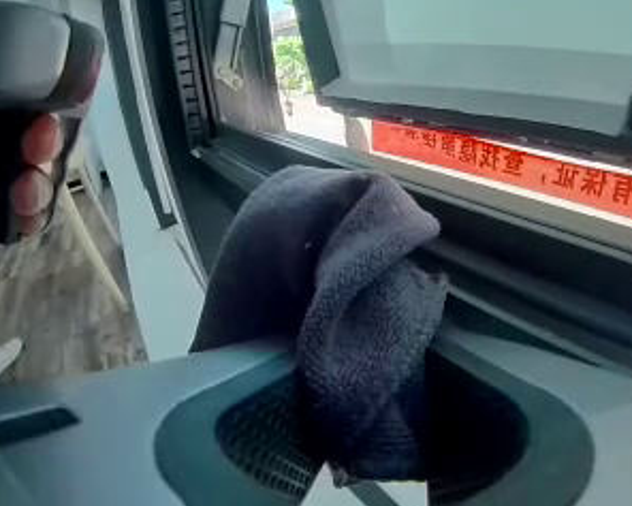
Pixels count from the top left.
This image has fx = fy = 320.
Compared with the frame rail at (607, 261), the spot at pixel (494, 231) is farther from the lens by 0.030 meters.
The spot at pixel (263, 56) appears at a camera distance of 0.356 meters.
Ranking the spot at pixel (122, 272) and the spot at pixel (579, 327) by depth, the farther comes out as the spot at pixel (122, 272).
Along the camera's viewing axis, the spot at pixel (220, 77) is 0.323 meters out.
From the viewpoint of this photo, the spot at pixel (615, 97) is 0.146 meters away.
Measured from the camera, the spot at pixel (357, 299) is 0.088 meters away.
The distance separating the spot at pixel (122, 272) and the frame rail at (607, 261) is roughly 2.069 meters.
